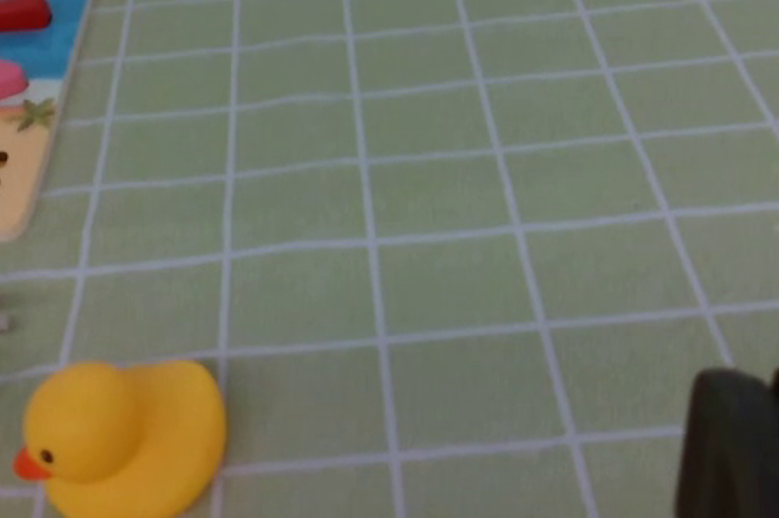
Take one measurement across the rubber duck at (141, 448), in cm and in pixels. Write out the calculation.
True span ≈ 4.6 cm
Edge pixels: (21, 451), (222, 447)
Apparent span = √((222 - 21)² + (451 - 447)²) = 201 px
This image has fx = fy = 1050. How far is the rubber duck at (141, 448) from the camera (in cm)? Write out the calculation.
Distance = focal length × true span / apparent span = 1050 × 4.6 / 201 = 24.0 cm
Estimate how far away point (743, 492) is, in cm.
8.8
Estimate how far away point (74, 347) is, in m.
0.293
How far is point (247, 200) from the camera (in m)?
0.329
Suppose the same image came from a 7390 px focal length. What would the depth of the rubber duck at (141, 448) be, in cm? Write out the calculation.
Distance = focal length × true span / apparent span = 7390 × 4.6 / 201 = 169.1 cm
